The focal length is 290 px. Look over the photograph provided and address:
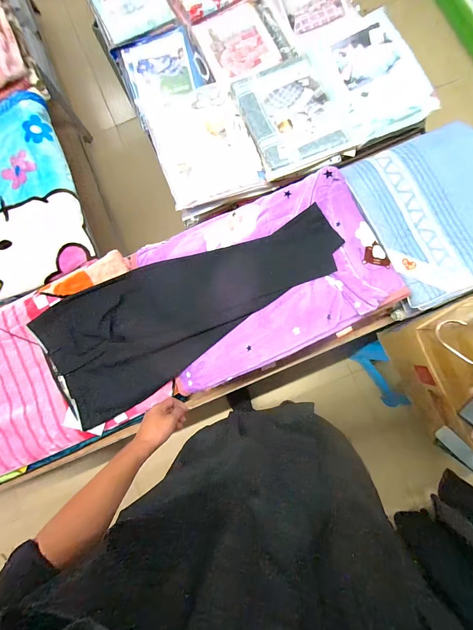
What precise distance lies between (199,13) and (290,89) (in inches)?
22.96

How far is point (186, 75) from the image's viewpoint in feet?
3.749

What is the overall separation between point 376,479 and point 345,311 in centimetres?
117.2

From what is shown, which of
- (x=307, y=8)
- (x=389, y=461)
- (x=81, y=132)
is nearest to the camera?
(x=307, y=8)

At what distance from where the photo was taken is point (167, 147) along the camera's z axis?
967 mm

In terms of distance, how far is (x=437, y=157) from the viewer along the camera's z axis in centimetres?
95.9

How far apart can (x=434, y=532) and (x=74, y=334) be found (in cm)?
156.9

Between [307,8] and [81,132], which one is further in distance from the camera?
[81,132]

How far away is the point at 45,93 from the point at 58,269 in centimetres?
74.8

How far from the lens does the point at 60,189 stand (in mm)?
1098

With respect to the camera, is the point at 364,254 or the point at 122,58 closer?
the point at 364,254

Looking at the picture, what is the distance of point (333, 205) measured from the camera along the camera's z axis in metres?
0.905

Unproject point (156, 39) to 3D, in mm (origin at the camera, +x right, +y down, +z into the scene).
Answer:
(-320, -1105, 1180)

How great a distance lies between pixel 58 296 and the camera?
0.968 metres

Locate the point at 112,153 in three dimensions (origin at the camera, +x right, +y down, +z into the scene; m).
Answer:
(-0.703, -0.917, 1.664)

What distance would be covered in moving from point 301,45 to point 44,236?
121.3 centimetres

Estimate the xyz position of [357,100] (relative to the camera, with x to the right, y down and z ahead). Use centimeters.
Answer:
(41.7, -74.1, 101.4)

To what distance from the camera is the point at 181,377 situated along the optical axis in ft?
2.921

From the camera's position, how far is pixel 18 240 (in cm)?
106.7

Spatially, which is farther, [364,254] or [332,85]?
[332,85]

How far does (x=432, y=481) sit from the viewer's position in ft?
4.547

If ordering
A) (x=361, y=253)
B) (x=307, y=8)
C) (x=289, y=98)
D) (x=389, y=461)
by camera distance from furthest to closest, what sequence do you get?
(x=389, y=461) > (x=307, y=8) > (x=289, y=98) > (x=361, y=253)

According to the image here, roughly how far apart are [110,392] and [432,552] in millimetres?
1374
